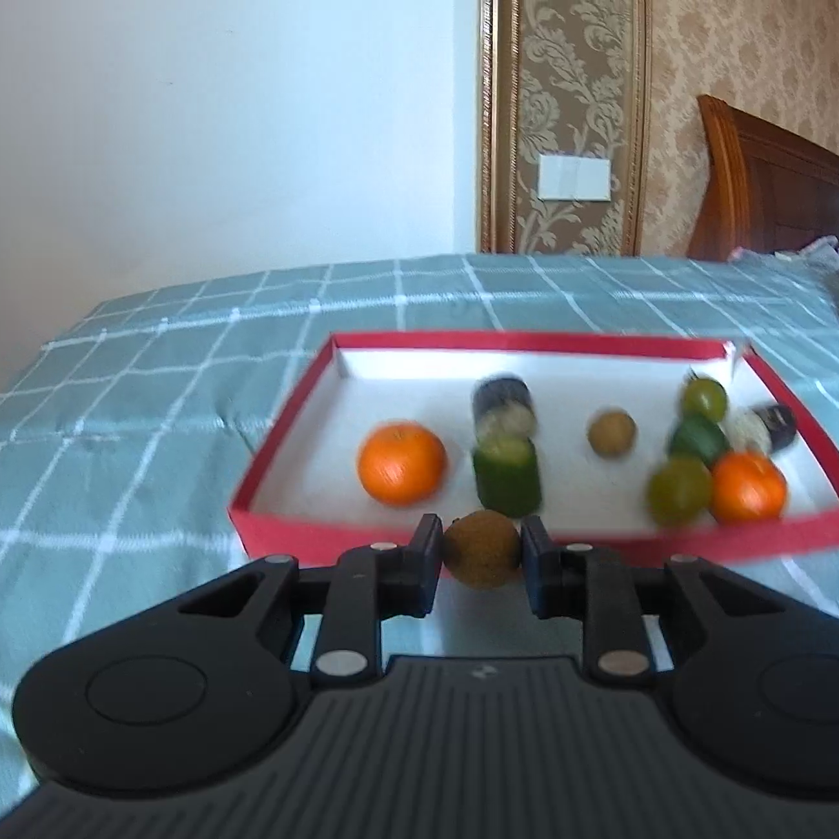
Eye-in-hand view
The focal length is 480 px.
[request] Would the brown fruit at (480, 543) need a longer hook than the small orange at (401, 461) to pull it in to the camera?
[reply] no
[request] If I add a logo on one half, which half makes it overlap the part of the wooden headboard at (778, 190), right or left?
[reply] right
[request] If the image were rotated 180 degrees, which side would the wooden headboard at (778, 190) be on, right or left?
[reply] left
